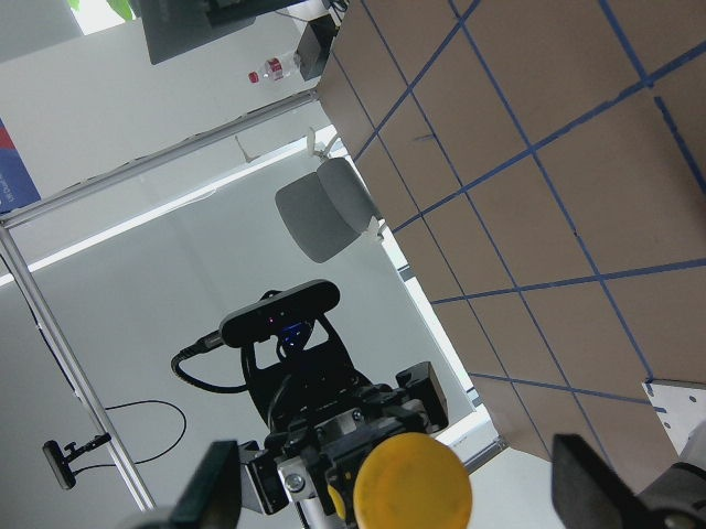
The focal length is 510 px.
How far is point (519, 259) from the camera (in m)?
1.026
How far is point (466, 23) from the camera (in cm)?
83.5
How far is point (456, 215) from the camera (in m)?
1.157
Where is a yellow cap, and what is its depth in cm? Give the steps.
Pixel: (413, 484)
Edges: (356, 481), (469, 481)
Size in the image = 469 - 356 = 113 px
Actual size ≈ 3.9 cm
Depth = focal length · actual size / size in the image = 510 · 3.9 / 113 = 17.6 cm
